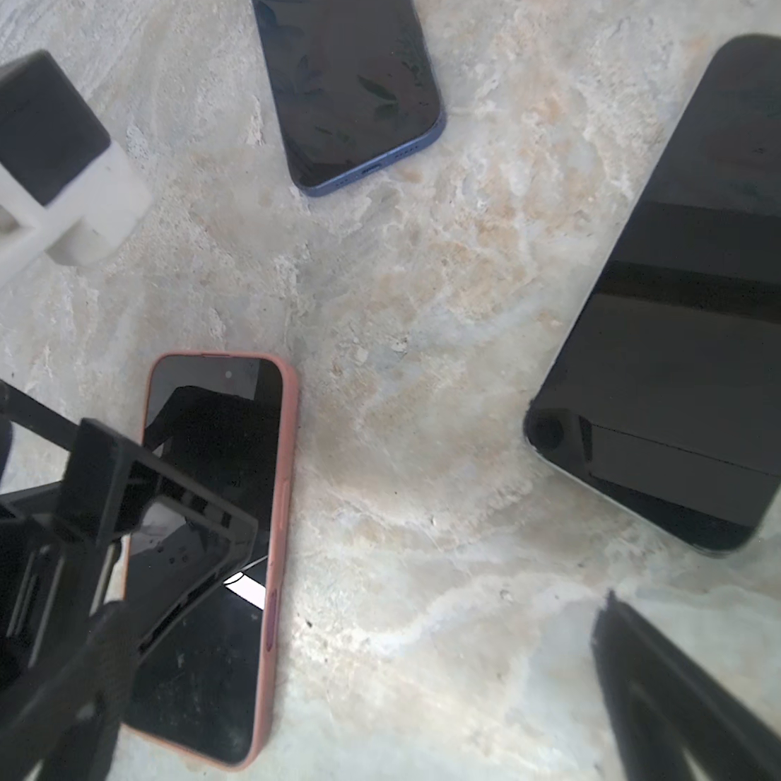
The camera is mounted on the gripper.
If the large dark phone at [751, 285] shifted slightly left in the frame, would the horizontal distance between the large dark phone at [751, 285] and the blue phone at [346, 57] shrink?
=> Yes
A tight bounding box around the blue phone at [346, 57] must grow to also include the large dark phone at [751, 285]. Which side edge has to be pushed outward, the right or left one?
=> Right
